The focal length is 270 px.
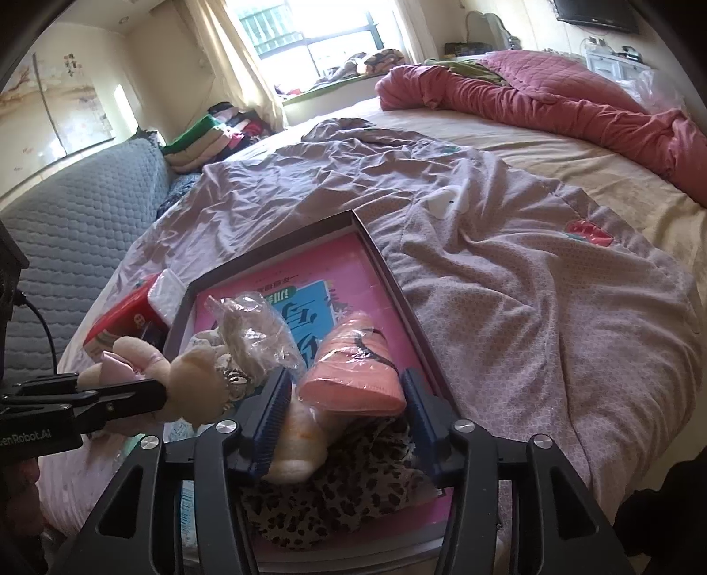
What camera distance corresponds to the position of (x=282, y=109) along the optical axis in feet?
6.634

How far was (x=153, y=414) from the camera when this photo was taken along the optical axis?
4.87 inches

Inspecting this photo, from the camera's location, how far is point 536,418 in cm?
11.9

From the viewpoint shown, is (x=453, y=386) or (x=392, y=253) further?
(x=392, y=253)

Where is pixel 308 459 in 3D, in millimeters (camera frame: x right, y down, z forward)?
(-17, 66, 100)

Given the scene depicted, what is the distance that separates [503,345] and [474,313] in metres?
0.030

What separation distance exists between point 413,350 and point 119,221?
1.343 metres

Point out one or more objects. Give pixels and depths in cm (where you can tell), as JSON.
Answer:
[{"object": "leopard cloth", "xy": [336, 491], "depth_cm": 10.9}, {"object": "salmon pink bagged packet", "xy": [354, 367], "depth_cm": 11.1}, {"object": "grey sofa", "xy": [75, 212]}]

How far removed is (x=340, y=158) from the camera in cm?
50.8

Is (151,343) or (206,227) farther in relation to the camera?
(206,227)

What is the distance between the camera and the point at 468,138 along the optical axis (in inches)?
18.42

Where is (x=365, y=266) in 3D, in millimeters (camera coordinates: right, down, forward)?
(16, -34, 256)

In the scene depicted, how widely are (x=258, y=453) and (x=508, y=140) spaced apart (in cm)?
61.7

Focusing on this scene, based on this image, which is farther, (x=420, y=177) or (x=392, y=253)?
(x=420, y=177)

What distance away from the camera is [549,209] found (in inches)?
8.71

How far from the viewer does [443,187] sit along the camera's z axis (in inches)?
12.45

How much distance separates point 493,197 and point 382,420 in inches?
10.12

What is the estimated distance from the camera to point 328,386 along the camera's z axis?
0.334 ft
